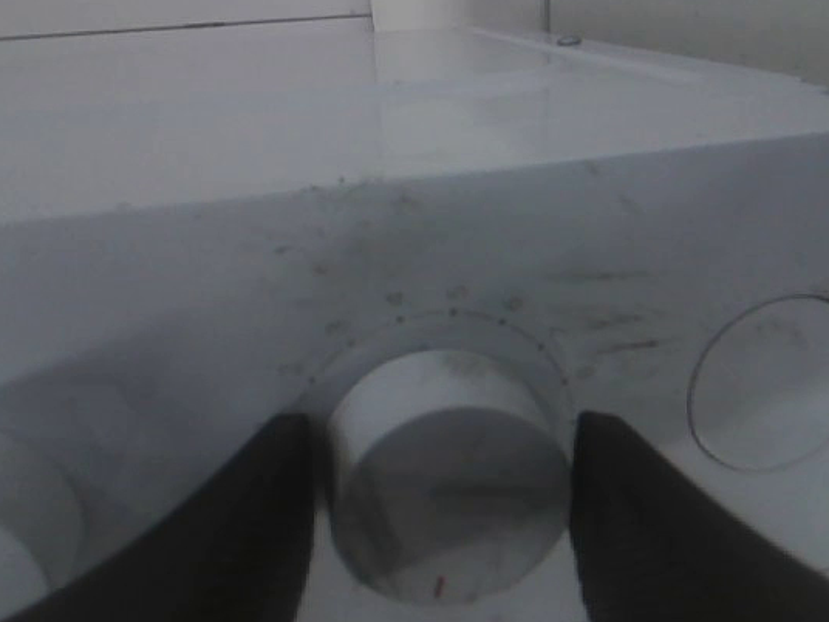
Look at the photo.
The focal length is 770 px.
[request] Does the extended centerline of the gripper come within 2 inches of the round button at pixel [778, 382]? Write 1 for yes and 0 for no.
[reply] 0
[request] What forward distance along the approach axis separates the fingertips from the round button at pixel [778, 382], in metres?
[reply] 0.022 metres more.
